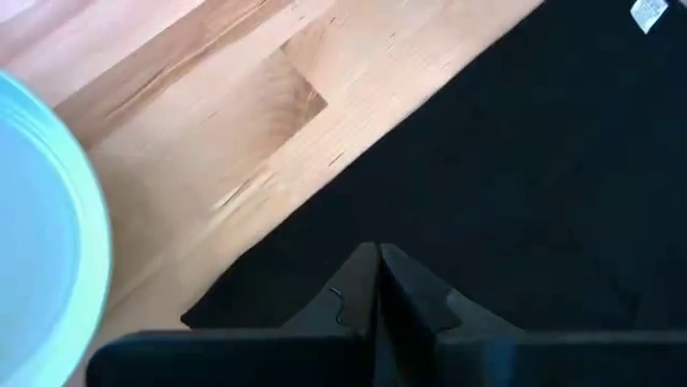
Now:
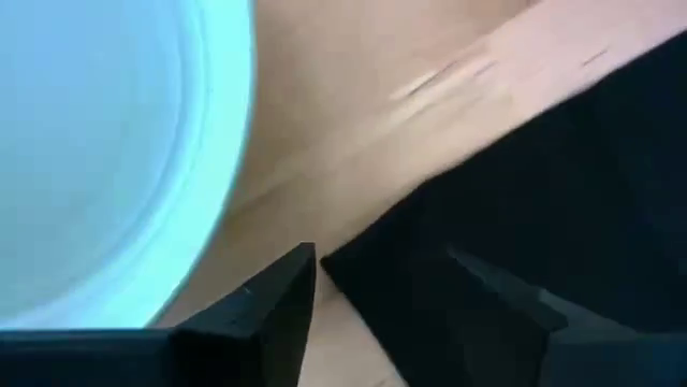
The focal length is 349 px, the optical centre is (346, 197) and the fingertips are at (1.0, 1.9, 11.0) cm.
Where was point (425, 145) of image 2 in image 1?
[237, 233]
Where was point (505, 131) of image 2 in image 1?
[288, 214]
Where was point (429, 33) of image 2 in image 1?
[230, 164]
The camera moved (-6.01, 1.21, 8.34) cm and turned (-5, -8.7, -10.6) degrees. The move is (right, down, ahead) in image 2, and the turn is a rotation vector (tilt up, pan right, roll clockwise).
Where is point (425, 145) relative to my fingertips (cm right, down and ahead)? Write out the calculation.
In image 1: (237, 233)
Lens distortion: small
Without the rotation = (237, 233) rotated by (5, 8.7, 10.6) degrees = (291, 187)
Disparity in x = 291 - 425 = -134 px
Pixels from centre = 291 - 346 = -55 px
Depth = (focal length * move right - pixels from centre * move ahead) / disparity = (349 * (-6.01) - (-55) * 8.34) / (-134) = (-2097.49 - (-458.7)) / (-134) = -1638.79 / (-134) = 12.2 cm
Right of the camera = (x - centre x) * depth / focal length = (425 - 346) * 12.2 / 349 = 2.8 cm
Down from the camera = (y - centre y) * depth / focal length = (145 - 197) * 12.2 / 349 = -1.8 cm
From the fingertips = (right, down, depth) - fingertips = (2.8, -1.8, 12.2) - (1.0, 1.9, 11.0) = (1.8, -3.7, 1.2) cm
If I closed now, would that point be between the fingertips? no
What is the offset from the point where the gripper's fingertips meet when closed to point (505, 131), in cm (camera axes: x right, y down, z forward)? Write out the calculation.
In image 1: (288, 214)
Lens distortion: small
Without the rotation = (288, 214) rotated by (5, 8.7, 10.6) degrees = (342, 178)
Disparity in x = 342 - 505 = -163 px
Pixels from centre = 342 - 346 = -4 px
Depth = (focal length * move right - pixels from centre * move ahead) / disparity = (349 * (-6.01) - (-4) * 8.34) / (-163) = (-2097.49 - (-33.36)) / (-163) = -2064.13 / (-163) = 12.7 cm
Right of the camera = (x - centre x) * depth / focal length = (505 - 346) * 12.7 / 349 = 5.8 cm
Down from the camera = (y - centre y) * depth / focal length = (131 - 197) * 12.7 / 349 = -2.4 cm
From the fingertips = (right, down, depth) - fingertips = (5.8, -2.4, 12.7) - (1.0, 1.9, 11.0) = (4.8, -4.3, 1.7) cm
If I closed now, would that point be between the fingertips? no
